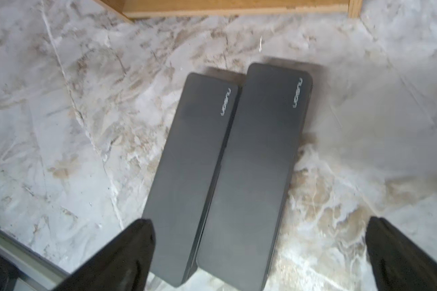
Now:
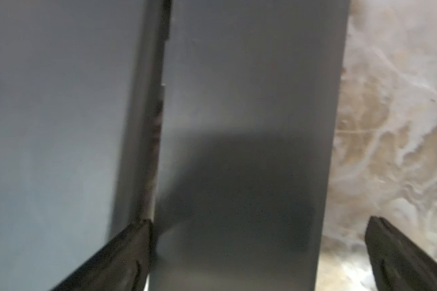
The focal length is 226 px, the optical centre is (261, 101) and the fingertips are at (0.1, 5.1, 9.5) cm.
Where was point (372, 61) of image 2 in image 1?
[321, 167]
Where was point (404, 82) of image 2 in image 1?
[338, 181]
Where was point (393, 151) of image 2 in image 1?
[331, 219]
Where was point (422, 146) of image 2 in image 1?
[347, 219]
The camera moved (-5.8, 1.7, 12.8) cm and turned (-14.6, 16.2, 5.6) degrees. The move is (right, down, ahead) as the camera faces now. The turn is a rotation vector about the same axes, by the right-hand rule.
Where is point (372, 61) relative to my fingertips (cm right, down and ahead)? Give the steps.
Match in image 1: (321, 167)
Lens distortion: small
With the camera's turn undone = (321, 167) rotated by (14.6, -16.2, -5.6) degrees = (258, 104)
Shift in x = 258 − 372 = -114 px
Pixels from centre = 258 − 261 = -3 px
Depth = (focal length × move right − pixels from centre × move ahead) ÷ shift = (226 × (-5.8) − (-3) × 12.8) ÷ (-114) = (-1310.8 − (-38.4)) ÷ (-114) = -1272.4 ÷ (-114) = 11.2 cm
Right of the camera ≈ 5.4 cm
Down from the camera ≈ -1.8 cm
Offset = (right, down, depth) − fingertips = (5.4, -1.8, 11.2) − (0.1, 5.1, 9.5) = (5.3, -6.9, 1.7) cm
Between the fingers? no
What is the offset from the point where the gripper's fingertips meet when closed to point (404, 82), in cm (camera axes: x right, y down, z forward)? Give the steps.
Match in image 1: (338, 181)
Lens distortion: small
With the camera's turn undone = (338, 181) rotated by (14.6, -16.2, -5.6) degrees = (273, 114)
Shift in x = 273 − 404 = -131 px
Pixels from centre = 273 − 261 = 12 px
Depth = (focal length × move right − pixels from centre × move ahead) ÷ shift = (226 × (-5.8) − 12 × 12.8) ÷ (-131) = (-1310.8 − 153.6) ÷ (-131) = -1464.4 ÷ (-131) = 11.2 cm
Right of the camera = (x − centre x) × depth ÷ focal length = (404 − 261) × 11.2 ÷ 226 = 7.1 cm
Down from the camera = (y − centre y) × depth ÷ focal length = (82 − 101) × 11.2 ÷ 226 = -0.9 cm
Offset = (right, down, depth) − fingertips = (7.1, -0.9, 11.2) − (0.1, 5.1, 9.5) = (7.0, -6.0, 1.7) cm
Between the fingers? no
